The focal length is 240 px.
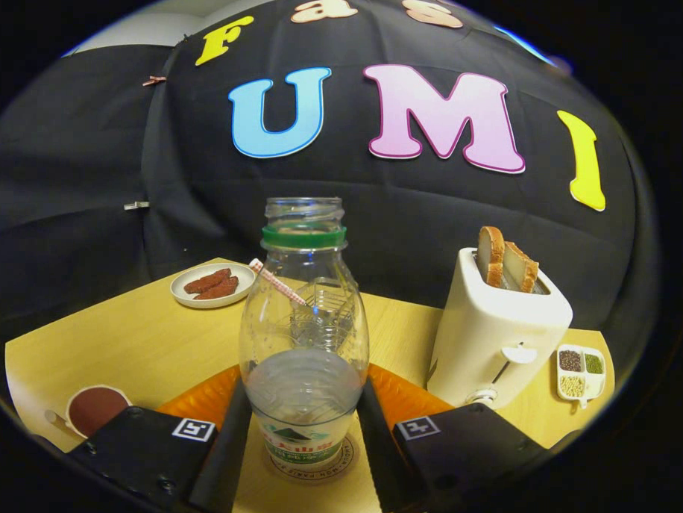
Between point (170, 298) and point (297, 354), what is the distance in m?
0.525

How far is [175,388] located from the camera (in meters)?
0.210

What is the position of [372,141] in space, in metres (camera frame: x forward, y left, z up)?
(0.476, -0.076, 0.285)

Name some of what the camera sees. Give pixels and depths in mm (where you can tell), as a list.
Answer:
- clear glass cup [330,309]
- striped straw [276,282]: 88 mm
- wooden counter [136,346]: 266 mm
- white toaster [497,331]: 159 mm
- orange mat [194,399]: 77 mm
- bottle [303,339]: 84 mm

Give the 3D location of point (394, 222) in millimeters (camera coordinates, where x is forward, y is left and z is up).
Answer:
(523, -116, 84)

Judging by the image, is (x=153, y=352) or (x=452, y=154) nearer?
(x=153, y=352)

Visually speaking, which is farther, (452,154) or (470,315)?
(452,154)

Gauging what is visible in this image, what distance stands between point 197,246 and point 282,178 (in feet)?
1.555

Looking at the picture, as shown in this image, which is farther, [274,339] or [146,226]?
[146,226]

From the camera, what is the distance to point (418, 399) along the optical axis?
90mm

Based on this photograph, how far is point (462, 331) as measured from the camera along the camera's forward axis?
0.187 meters

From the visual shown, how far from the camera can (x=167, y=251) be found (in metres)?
0.802

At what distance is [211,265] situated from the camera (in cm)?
58.8

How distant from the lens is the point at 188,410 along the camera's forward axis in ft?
0.221

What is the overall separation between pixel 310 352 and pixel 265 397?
3.4 centimetres

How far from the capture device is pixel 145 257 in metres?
0.780

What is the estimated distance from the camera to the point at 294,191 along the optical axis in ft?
1.922

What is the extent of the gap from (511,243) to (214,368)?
0.442 m
